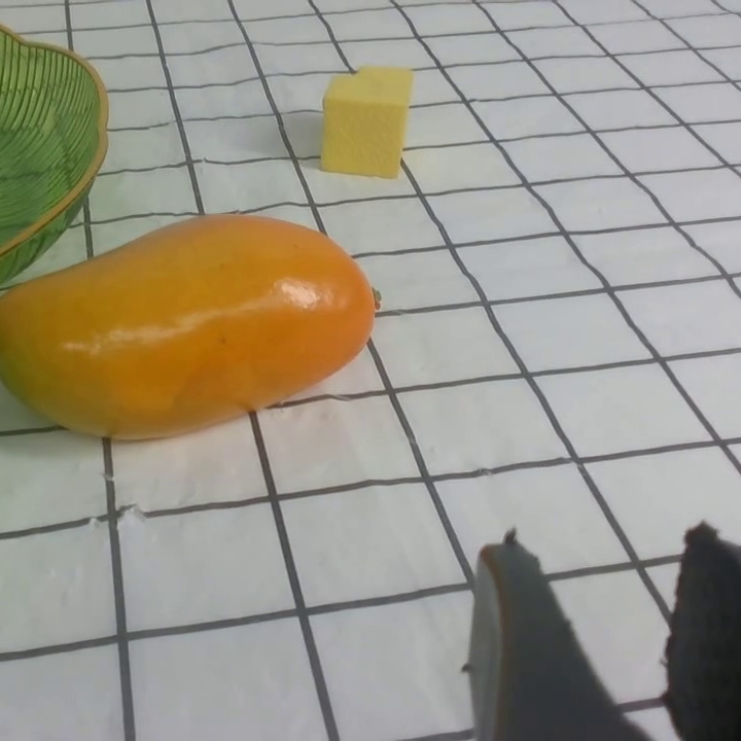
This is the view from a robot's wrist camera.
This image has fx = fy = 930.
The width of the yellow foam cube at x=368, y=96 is 3.6 centimeters.
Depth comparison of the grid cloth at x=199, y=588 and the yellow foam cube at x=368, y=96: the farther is the yellow foam cube.
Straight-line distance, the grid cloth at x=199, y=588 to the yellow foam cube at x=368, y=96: 24.1 centimeters.
